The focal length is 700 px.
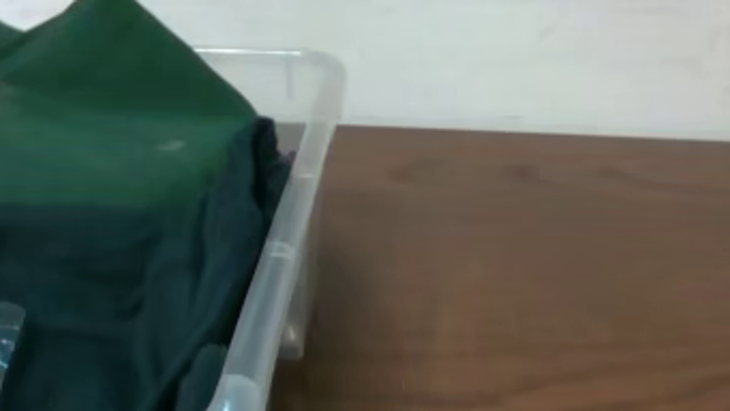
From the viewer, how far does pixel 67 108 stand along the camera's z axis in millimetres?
300

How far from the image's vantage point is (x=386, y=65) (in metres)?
0.598

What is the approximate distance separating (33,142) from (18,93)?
3.1 cm

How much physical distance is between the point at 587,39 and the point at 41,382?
0.508 metres

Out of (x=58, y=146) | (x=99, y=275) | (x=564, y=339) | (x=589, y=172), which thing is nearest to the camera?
(x=99, y=275)

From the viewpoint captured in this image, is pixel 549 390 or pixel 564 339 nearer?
pixel 549 390

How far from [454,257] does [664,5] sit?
0.291m

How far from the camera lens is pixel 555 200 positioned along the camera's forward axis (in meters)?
0.517

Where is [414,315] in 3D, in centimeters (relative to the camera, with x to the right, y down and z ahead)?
(2.9, 6.3, 39.8)

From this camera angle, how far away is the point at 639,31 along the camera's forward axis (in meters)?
0.569

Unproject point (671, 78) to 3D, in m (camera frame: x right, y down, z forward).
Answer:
(0.264, -0.110, 0.587)

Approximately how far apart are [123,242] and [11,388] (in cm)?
6.2

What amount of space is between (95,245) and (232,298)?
0.067 metres

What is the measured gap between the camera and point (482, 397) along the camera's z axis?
0.342 metres

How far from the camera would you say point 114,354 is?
7.97 inches

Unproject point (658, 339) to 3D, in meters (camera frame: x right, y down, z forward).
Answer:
(0.165, 0.075, 0.379)

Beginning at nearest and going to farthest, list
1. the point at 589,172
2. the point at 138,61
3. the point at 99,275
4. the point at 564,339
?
the point at 99,275, the point at 138,61, the point at 564,339, the point at 589,172

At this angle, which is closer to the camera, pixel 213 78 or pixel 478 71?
pixel 213 78

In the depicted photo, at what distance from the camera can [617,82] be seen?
591 millimetres

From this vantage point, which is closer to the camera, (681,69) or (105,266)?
(105,266)

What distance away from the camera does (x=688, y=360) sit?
14.32 inches

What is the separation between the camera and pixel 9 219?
230mm

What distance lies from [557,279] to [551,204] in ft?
0.315
